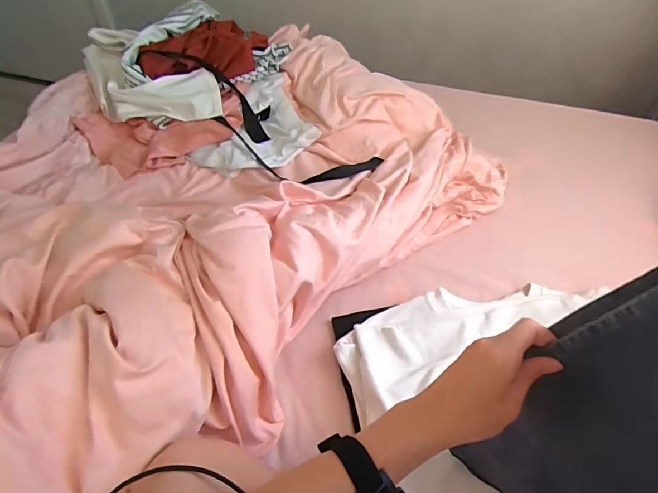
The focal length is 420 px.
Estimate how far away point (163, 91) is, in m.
0.92
